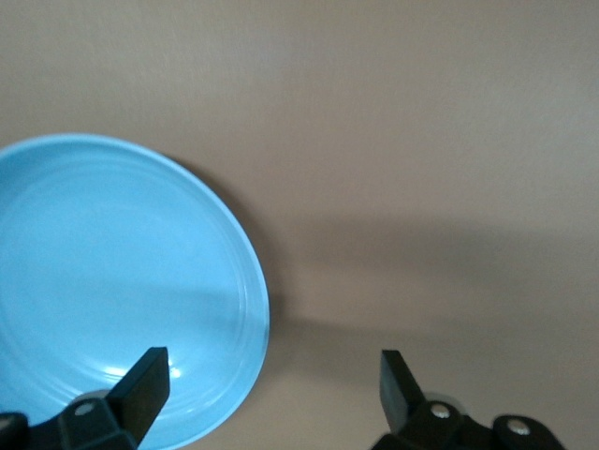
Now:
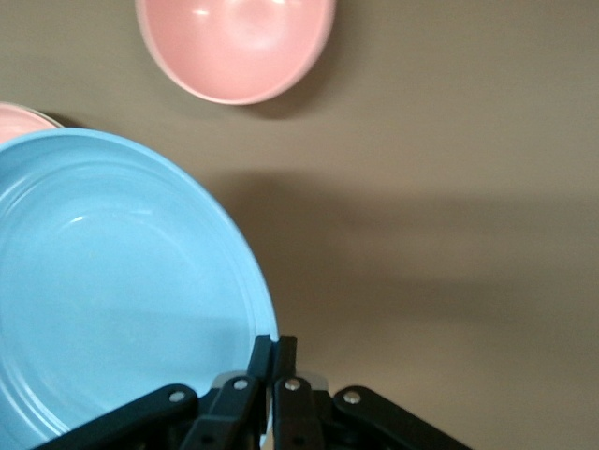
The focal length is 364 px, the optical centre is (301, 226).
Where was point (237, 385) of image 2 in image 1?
on the gripper
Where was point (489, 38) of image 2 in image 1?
out of view
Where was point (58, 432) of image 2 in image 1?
out of view
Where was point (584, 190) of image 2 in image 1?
[312, 50]
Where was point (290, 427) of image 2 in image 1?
on the gripper
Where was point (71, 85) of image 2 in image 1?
out of view
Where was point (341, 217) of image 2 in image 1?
out of view
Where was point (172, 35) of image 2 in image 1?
out of view
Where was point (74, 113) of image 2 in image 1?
out of view
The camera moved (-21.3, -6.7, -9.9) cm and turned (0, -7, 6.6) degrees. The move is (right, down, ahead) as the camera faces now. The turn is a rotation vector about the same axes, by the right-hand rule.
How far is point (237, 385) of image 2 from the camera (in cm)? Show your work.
In image 1: it moves with the camera, so can't triangulate
Estimated depth ~ 11.6 cm
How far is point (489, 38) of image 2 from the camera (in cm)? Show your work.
In image 1: out of view, so can't triangulate
Estimated depth ~ 27.8 cm
